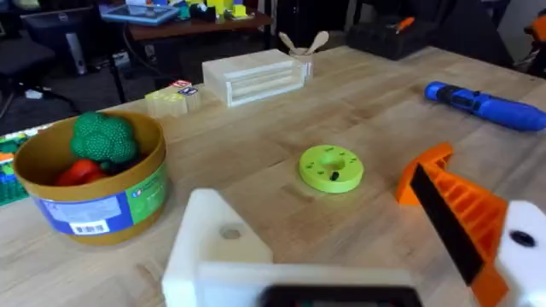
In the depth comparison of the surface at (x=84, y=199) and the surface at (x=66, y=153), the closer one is the surface at (x=84, y=199).
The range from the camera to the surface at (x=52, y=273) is 321 millimeters.
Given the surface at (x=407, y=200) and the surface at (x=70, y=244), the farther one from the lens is the surface at (x=407, y=200).
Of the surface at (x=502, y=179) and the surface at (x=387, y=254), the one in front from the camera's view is the surface at (x=387, y=254).
